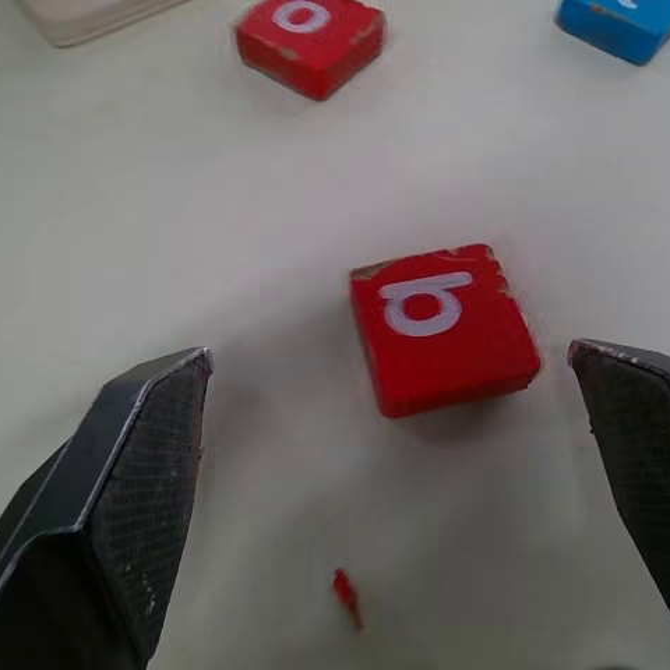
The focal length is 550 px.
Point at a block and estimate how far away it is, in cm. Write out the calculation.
Position in the image: (447, 338)
Opposite edges: (365, 348), (518, 309)
Size in the image = sqrt((518 - 365)^2 + (348 - 309)^2) = 158 px
True size: about 3.0 cm
Distance from the camera = focal length * true size / size in the image = 550 * 3.0 / 158 = 10.4 cm
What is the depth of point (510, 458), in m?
0.102
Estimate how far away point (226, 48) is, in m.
0.155
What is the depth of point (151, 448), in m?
0.072
